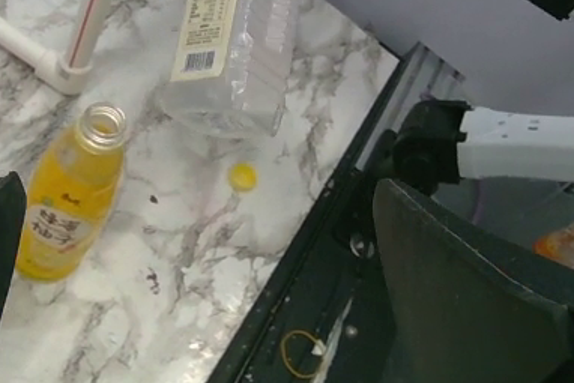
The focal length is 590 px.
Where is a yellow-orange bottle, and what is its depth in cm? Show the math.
Position in the image: (77, 176)
Edges: (32, 178), (111, 205)
Apparent size = √((111 - 32)² + (205 - 178)²) = 83 px
Real size ≈ 5.7 cm
Depth = focal length · real size / apparent size = 590 · 5.7 / 83 = 40.5 cm
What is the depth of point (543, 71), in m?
0.84
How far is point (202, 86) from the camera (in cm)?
44.0
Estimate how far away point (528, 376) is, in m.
0.07
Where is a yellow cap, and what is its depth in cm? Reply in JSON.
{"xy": [241, 173], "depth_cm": 64.7}
